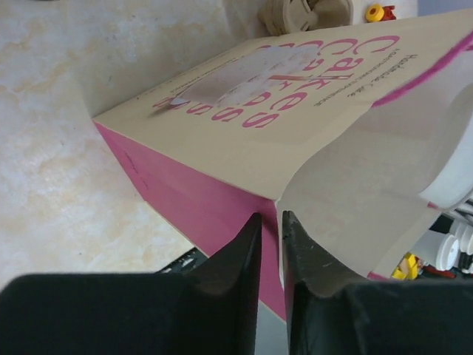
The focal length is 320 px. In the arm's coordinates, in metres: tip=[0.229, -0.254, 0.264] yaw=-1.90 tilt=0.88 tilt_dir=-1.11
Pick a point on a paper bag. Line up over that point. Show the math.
Paper bag: pixel (215, 160)
Spot straight below the gripper: (115, 143)
Offset right in the picture ≈ -0.011 m (as if seen from straight overhead; perspective puts the point's pixel right of the landing spot)
Offset up in the picture ≈ 0.024 m (as if seen from straight overhead; perspective puts the point's pixel below the landing spot)
Picture right, in the arm's axes = (cos(yaw), sin(yaw)) = (cos(-1.90), sin(-1.90)) = (-0.323, -0.946)
Picture up, in the arm's axes = (-sin(yaw), cos(yaw)) = (0.946, -0.323)
Move = offset right × picture right + offset up × picture up = -0.011 × (-0.323, -0.946) + 0.024 × (0.946, -0.323) = (0.026, 0.003) m
Target = tip + move = (0.229, -0.254) + (0.026, 0.003) = (0.255, -0.251) m
Length of the move = √(0.026² + 0.003²) = 0.026 m
Lined up before moving (within 0.02 m)? 0.026 ≥ 0.02, so no
